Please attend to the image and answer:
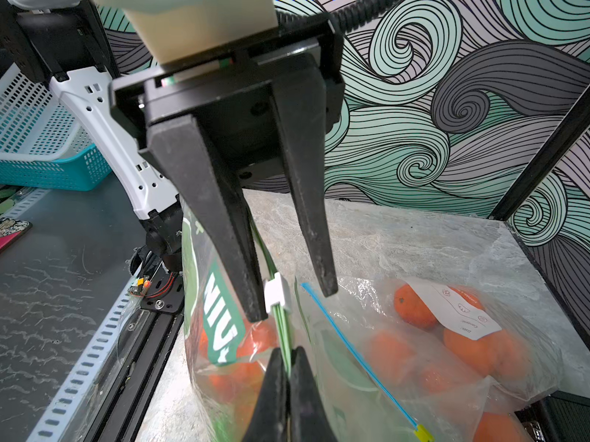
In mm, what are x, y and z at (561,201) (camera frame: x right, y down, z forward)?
(587, -40, 576)

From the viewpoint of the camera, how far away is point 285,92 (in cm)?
8.7

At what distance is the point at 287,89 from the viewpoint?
8.6 centimetres

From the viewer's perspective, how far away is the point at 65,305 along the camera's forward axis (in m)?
0.416

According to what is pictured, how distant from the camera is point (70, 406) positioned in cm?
32.5

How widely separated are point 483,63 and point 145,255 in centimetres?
77.2

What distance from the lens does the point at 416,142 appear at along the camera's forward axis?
0.627 meters

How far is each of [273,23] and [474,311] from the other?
42.4 cm

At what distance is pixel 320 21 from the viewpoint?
0.095 m

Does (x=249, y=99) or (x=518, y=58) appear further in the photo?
(x=518, y=58)

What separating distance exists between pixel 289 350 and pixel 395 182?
691 millimetres

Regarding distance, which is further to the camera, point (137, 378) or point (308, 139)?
point (137, 378)

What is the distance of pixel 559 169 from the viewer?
23.07 inches

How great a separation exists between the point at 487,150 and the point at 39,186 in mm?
1125

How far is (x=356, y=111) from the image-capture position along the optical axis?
0.593m

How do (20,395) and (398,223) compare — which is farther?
(398,223)

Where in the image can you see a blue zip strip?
[360,359]

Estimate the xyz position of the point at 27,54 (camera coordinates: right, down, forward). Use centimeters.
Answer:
(-28.4, -16.4, 24.9)
